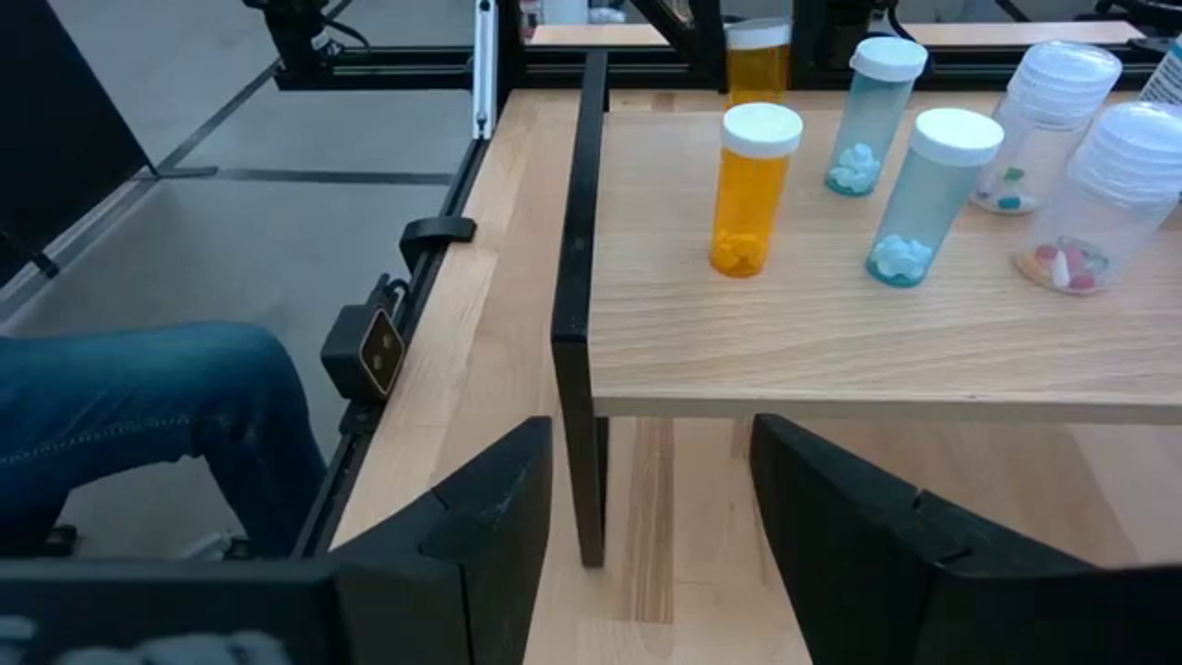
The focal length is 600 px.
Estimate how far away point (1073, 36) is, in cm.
68.0
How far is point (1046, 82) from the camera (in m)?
0.223
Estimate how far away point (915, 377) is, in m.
0.200
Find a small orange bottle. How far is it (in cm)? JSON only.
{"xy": [761, 126], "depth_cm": 19.9}
